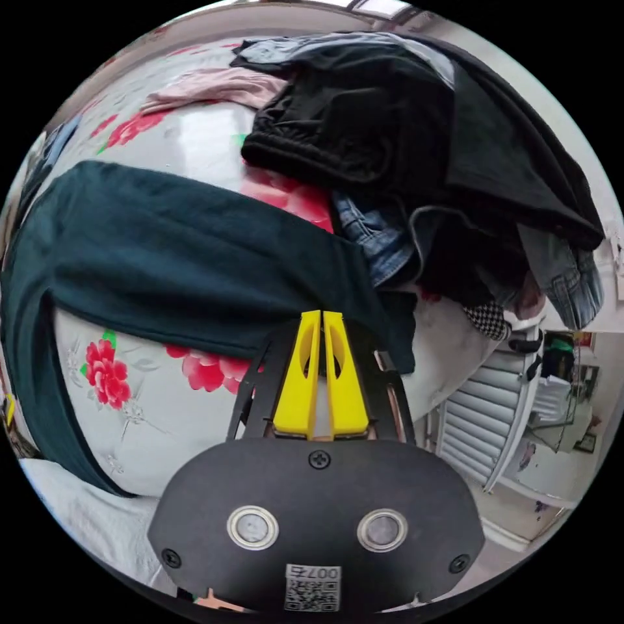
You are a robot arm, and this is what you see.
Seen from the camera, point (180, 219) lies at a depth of 8 inches.
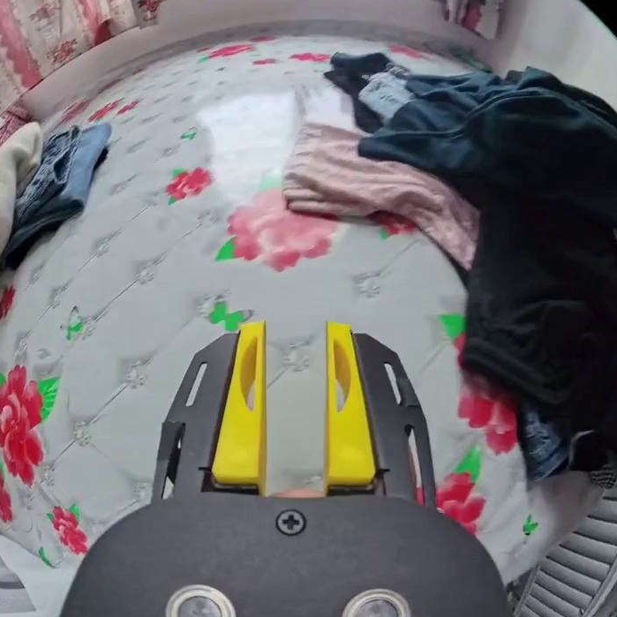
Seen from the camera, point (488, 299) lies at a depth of 12 inches.
